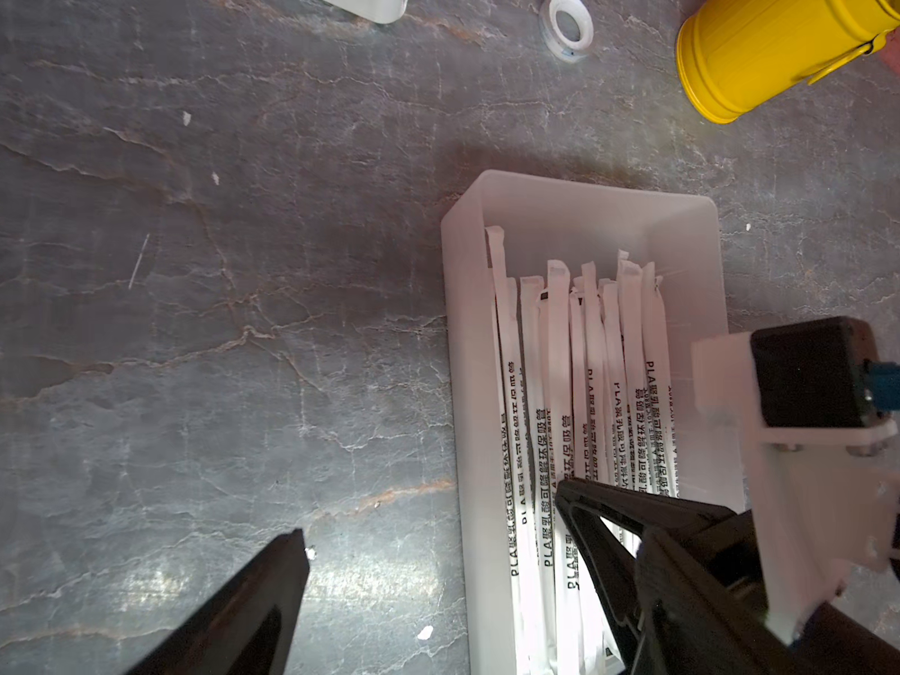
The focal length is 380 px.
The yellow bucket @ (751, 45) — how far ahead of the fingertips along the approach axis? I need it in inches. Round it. Looks like 11in.
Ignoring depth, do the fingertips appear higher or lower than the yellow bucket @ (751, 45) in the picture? The fingertips are lower in the picture.
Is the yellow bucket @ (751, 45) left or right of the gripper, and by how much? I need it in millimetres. 212mm to the right, roughly.
